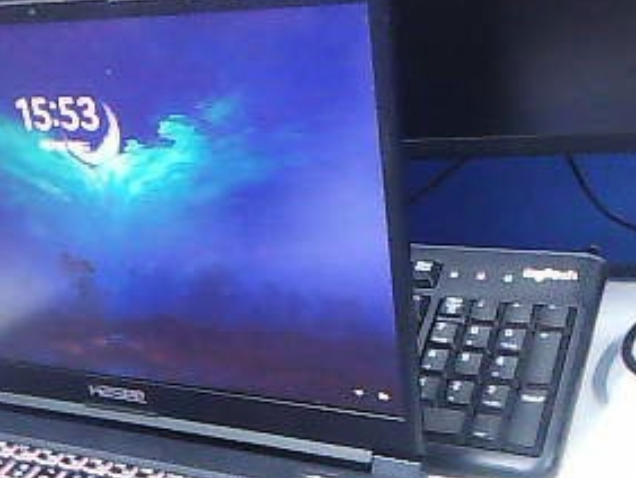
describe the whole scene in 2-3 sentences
An open laptop fills the left side, showing a blue and purple wallpaper with a crescent moon and a clock. Part of a black keyboard with a number pad sticks out behind it on a light surface. A dark screen is at the top right, with a blue area and dark cables below it.
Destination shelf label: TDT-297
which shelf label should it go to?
TDT-297
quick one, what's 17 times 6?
17 times 6 is 102.
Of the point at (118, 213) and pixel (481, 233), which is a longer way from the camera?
pixel (481, 233)
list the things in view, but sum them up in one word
Electronics
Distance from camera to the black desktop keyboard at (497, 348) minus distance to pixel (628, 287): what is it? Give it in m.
-0.142 meters
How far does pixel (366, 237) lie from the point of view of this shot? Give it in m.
0.465 meters
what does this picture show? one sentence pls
An open laptop with its screen on, in front of a black Logitech keyboard and a dark screen.
